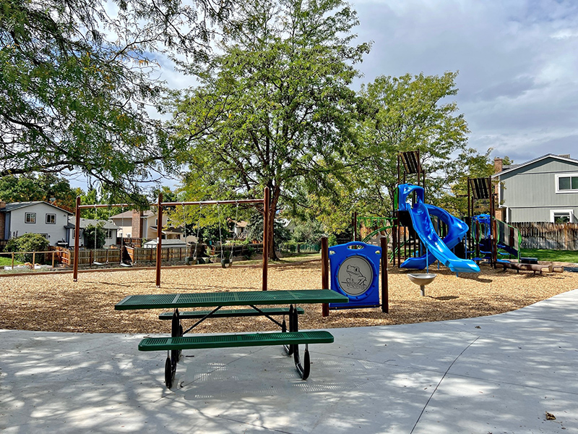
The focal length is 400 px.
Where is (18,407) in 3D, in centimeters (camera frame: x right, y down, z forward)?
(-238, 168, 351)

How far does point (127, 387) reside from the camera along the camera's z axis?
4.00 meters

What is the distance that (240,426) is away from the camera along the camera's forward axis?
3180mm

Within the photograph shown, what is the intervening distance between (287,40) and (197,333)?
1665cm

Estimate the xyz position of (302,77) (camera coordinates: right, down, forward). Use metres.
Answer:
(0.60, -6.26, 17.89)

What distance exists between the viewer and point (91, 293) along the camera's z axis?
10.6 meters

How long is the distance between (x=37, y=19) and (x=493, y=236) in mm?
16235

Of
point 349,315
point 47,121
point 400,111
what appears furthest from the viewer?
point 400,111

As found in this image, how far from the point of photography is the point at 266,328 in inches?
259

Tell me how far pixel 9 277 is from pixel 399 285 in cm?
1289

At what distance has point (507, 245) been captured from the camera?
18.9 metres

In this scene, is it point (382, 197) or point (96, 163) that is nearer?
point (96, 163)

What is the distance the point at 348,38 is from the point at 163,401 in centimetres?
1976

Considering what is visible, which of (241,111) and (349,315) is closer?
(349,315)

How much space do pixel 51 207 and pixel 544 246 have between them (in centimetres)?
4360

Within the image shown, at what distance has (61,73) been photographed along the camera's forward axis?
482 cm

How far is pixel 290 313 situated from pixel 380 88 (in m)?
20.5

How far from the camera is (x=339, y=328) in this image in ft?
21.9

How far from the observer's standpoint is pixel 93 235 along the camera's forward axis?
124ft

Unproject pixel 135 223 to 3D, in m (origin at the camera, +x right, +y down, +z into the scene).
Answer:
(-15.48, 0.69, 40.09)

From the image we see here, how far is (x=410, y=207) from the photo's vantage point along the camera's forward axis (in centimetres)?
1465

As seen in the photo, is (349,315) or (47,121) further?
(349,315)

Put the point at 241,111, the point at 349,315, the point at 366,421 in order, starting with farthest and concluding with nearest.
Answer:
the point at 241,111 → the point at 349,315 → the point at 366,421
